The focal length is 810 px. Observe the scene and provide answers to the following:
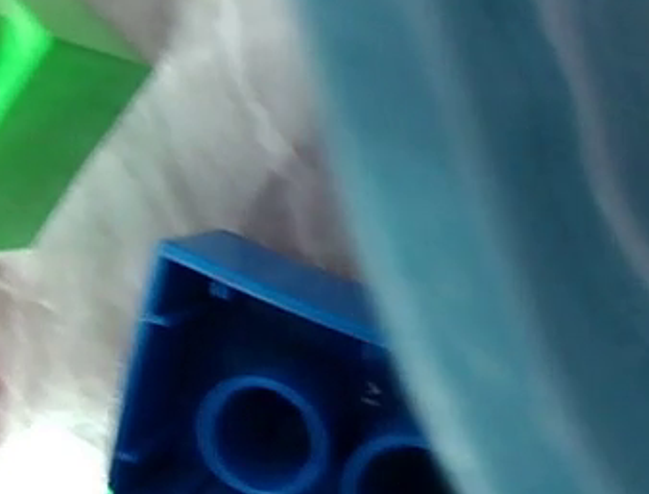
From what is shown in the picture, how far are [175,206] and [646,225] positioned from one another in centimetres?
5.8

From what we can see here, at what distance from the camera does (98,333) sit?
108mm

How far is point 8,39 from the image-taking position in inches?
3.00

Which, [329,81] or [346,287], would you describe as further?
[346,287]

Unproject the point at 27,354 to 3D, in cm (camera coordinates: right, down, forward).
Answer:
(-4.4, 1.6, 11.1)

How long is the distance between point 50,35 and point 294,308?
0.119 ft

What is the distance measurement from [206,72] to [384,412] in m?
0.048

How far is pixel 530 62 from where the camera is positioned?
86mm

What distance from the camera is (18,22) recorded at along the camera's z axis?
0.076m

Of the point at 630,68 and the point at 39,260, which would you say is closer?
the point at 630,68

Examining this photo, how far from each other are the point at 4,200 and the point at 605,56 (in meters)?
0.074

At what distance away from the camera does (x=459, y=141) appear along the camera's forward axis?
0.102 ft

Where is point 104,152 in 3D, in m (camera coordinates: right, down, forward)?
(-0.030, -0.012, 0.106)

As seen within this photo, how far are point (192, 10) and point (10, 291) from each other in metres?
0.048

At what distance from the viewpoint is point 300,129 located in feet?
0.327

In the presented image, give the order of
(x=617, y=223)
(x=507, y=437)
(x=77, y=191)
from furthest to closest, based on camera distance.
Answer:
(x=77, y=191) → (x=617, y=223) → (x=507, y=437)

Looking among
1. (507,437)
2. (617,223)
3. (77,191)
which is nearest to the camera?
(507,437)

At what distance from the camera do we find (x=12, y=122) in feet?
0.267

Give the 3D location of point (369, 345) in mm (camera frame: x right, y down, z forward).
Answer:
(4, 10, 84)

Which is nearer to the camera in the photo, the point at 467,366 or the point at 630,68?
the point at 467,366

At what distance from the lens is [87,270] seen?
0.354ft

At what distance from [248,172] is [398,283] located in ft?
0.234

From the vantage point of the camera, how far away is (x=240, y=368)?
8.5 cm
